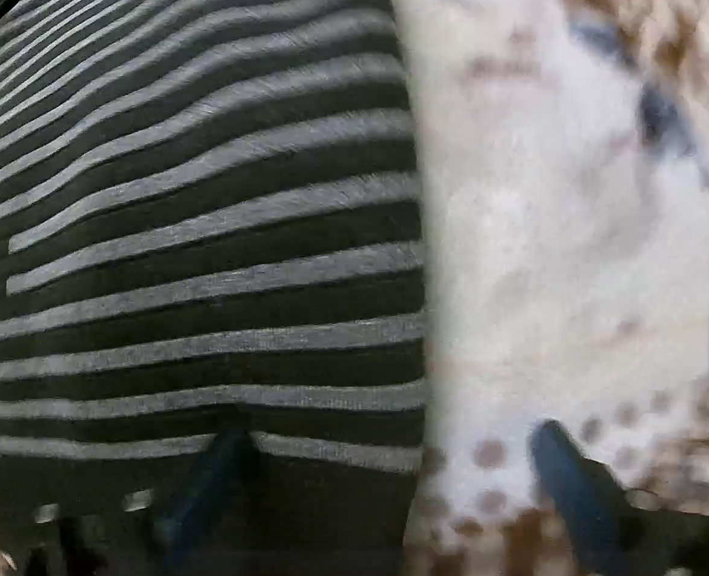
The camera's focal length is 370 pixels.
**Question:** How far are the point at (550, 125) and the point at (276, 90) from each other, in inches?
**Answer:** 3.7 inches

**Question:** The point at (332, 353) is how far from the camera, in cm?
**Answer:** 10.7 centimetres

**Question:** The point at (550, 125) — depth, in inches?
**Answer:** 4.3 inches

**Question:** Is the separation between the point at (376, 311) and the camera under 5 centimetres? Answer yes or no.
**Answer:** no

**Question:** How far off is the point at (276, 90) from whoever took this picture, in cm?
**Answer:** 10.4 centimetres

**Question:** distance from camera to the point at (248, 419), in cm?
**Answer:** 10.6 centimetres

